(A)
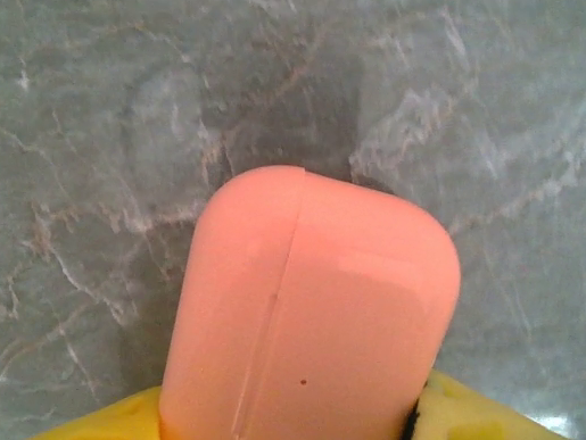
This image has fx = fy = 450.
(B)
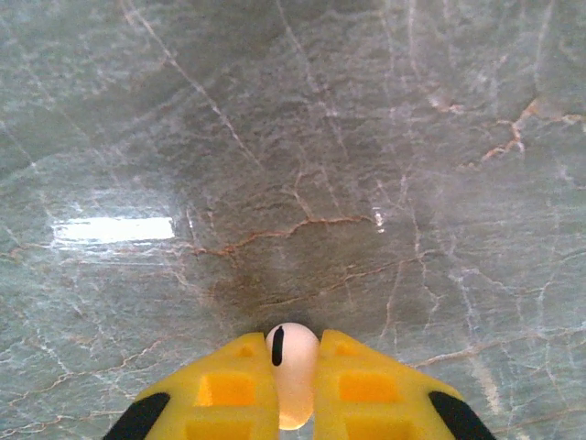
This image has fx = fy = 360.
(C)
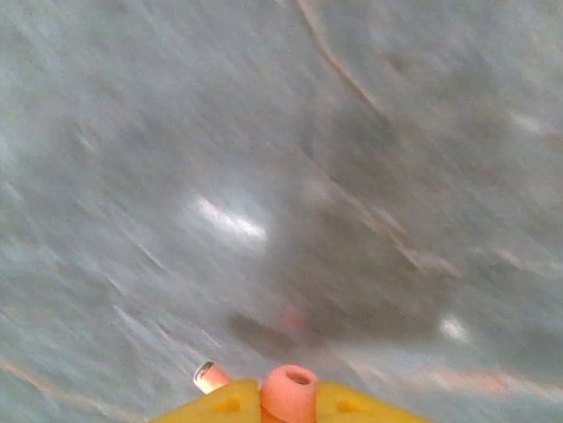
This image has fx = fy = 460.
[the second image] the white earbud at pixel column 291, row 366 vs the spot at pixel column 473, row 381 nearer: The white earbud at pixel column 291, row 366.
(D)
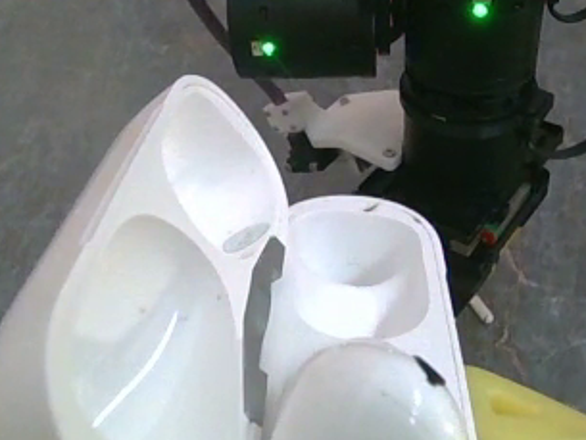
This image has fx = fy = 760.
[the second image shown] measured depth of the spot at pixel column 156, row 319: 8.7 centimeters.
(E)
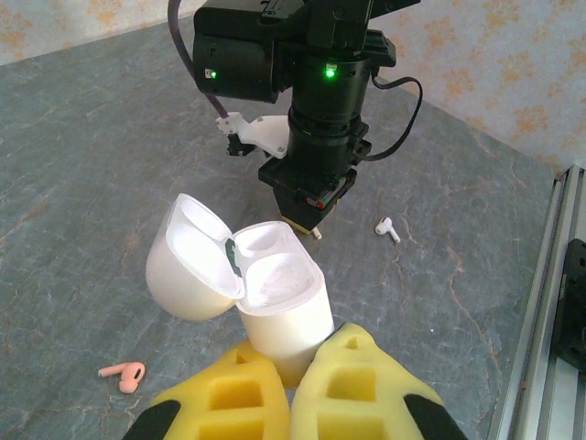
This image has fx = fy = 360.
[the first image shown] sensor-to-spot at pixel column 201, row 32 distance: 7.6 centimeters.
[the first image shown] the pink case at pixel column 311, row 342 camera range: 6.8 centimeters.
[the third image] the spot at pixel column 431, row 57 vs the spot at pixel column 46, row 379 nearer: The spot at pixel column 431, row 57.
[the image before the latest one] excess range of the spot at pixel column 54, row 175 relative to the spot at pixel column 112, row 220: 44.0 centimeters.
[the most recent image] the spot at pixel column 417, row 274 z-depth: 39.8 centimeters.
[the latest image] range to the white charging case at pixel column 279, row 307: 7.8 centimeters.
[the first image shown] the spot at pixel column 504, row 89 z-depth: 8.0 centimeters.
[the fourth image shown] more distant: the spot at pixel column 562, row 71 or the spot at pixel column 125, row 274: The spot at pixel column 562, row 71.
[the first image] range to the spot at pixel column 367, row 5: 7.6 centimeters.
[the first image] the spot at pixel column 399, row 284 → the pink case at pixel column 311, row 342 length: 1.6 centimeters.
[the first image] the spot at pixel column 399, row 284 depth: 6.6 centimeters.
